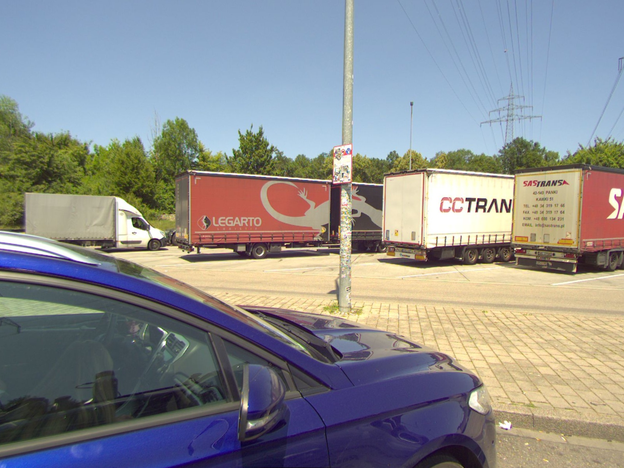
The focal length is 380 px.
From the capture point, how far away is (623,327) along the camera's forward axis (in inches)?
235

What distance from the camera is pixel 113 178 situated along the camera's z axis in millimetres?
37417

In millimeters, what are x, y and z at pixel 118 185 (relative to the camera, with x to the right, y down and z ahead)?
(-18587, -4492, 36046)

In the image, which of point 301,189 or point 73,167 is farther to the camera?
point 73,167

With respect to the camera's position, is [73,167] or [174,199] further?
[73,167]

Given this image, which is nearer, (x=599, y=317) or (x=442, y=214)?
(x=599, y=317)

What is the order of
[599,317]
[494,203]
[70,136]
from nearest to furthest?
[599,317], [494,203], [70,136]

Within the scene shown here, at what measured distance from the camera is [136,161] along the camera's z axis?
3697 cm

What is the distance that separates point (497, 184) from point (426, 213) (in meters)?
4.93

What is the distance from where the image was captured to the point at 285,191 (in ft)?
64.5

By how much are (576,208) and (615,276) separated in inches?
101

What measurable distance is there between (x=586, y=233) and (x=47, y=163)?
42.4 metres

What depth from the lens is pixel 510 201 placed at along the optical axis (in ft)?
53.8

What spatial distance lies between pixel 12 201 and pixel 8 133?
24.2 metres

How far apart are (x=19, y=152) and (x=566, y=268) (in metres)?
42.6

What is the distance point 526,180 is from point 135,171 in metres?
33.2

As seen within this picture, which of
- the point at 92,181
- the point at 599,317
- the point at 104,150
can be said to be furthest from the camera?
the point at 104,150

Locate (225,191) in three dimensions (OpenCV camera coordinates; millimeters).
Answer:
(-4097, -1912, 17954)

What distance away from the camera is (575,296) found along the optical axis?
949 cm

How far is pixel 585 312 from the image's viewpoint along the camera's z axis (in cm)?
749

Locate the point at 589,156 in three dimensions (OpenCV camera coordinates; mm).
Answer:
(26527, -7090, 38017)

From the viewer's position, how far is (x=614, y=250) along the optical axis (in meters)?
16.8

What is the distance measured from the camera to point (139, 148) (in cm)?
4212
